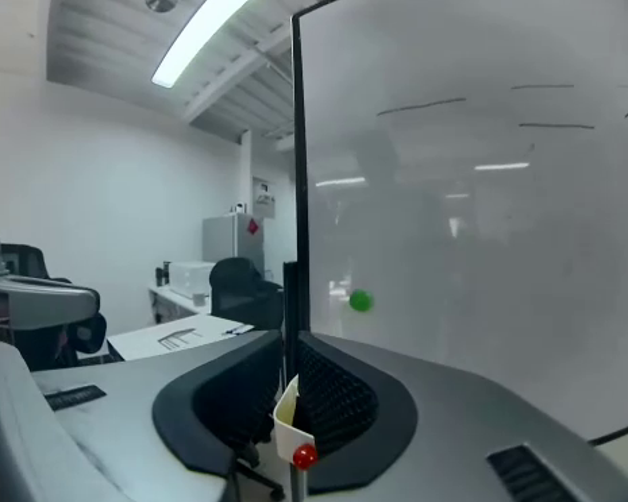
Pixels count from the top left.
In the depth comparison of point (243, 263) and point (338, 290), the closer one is point (338, 290).
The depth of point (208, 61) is 1.35 m.
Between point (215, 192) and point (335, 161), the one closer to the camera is point (335, 161).
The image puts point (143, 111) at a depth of 1.54 m.
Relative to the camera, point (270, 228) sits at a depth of 3.17 m.
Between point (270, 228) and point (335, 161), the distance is 2.97 m.
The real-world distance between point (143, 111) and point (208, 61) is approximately 0.99 m.
